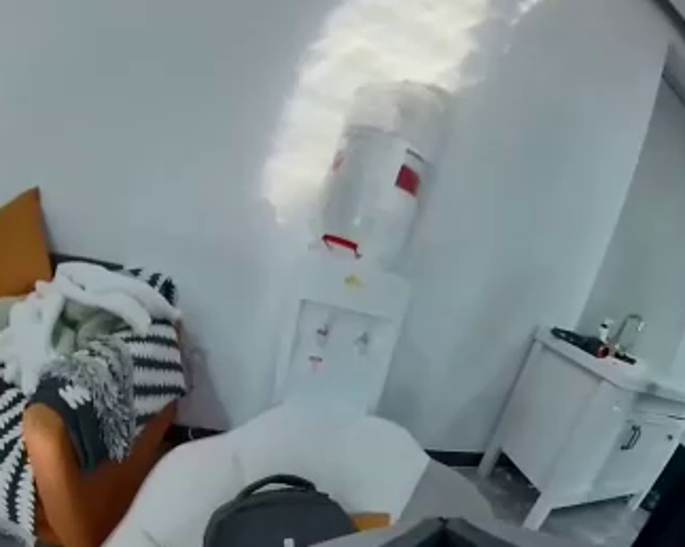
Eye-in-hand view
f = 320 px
distance from camera to the spot at pixel [533, 401]?
(A) 25.5 cm
(B) 109.3 cm
(C) 12.3 cm
(D) 52.8 cm
B

distance from camera to the spot at pixel [242, 253]?
(A) 107.2 cm
(B) 208.6 cm
A

distance from camera to the spot at pixel [367, 503]?
(A) 40.6 cm
(B) 60.4 cm
B

distance from camera to the spot at pixel [268, 219]?
(A) 177.0 cm
(B) 106.6 cm
(C) 64.1 cm
(D) 38.6 cm
B

distance from camera to the spot at pixel [507, 338]?
(A) 193.5 cm
(B) 74.2 cm
(C) 119.8 cm
(D) 312.4 cm
C

distance from camera to the spot at pixel [607, 327]?
(A) 116.6 cm
(B) 66.0 cm
(C) 37.3 cm
(D) 21.1 cm
A

Could you estimate how far the spot at pixel [673, 342] is from the camera?
(A) 323.1 cm
(B) 152.4 cm
B

